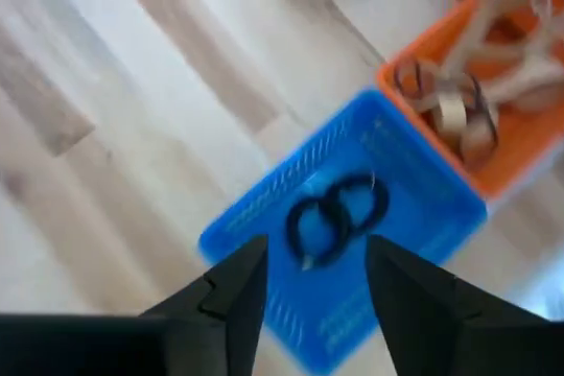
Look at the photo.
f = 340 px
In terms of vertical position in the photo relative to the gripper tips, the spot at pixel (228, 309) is further down.
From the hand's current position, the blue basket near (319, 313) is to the right.
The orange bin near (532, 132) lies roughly 23 centimeters from the fingertips.
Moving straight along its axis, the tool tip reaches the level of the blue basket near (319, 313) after 11 centimeters.
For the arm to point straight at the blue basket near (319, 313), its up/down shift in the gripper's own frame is 12 centimeters down.
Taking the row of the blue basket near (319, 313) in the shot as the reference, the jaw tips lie above it.
